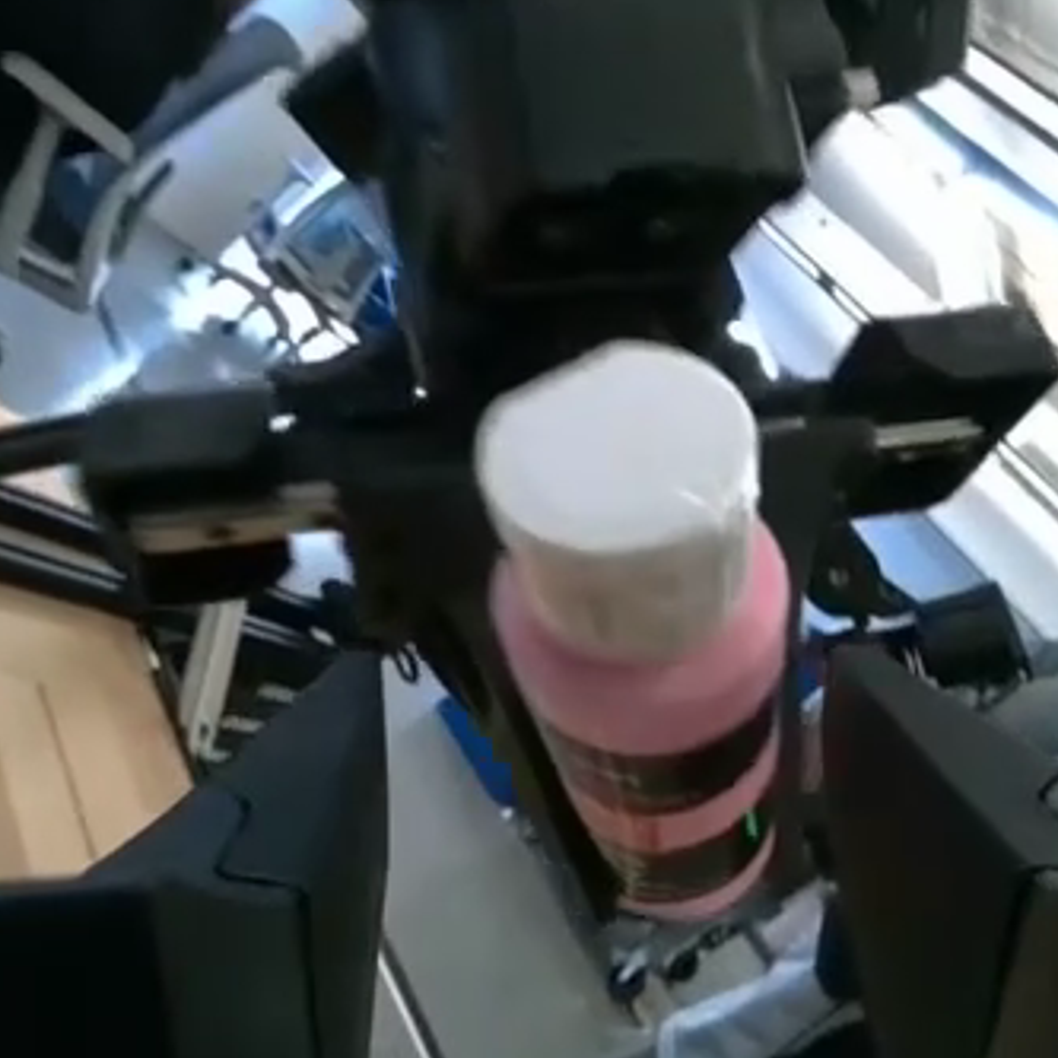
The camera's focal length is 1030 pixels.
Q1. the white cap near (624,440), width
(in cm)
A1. Maybe 2.5 cm.

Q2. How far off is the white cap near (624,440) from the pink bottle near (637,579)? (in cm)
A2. approx 1.3 cm

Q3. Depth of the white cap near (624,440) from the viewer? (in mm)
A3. The camera is 96 mm from the white cap near (624,440).

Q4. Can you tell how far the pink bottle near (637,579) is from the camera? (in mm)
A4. That's 93 mm.

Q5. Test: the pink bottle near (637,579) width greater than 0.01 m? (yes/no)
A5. yes

